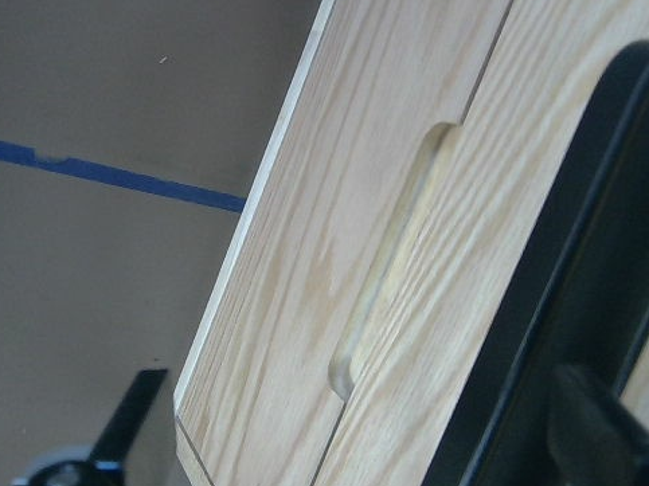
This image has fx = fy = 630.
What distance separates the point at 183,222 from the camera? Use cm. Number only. 37.5
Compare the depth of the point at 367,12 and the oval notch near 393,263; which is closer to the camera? oval notch near 393,263
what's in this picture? a tilted close-up of pale wooden panels with a long rounded cutout, next to a black object and a grey surface with a strip of blue tape on it.
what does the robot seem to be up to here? it looks like it may be about to open a wooden drawer or door, though it's hard to be sure.
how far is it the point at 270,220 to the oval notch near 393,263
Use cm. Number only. 11.6
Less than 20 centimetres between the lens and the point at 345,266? no
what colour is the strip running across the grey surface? blue
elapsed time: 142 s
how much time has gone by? 142 seconds
